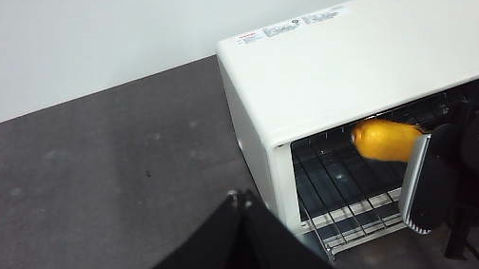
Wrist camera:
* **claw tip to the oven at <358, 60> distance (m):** 0.364
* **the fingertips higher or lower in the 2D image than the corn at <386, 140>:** lower
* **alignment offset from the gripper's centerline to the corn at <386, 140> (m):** right 0.128, down 0.084
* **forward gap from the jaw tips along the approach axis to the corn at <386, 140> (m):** 0.251
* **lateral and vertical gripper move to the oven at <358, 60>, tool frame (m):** right 0.121, down 0.031
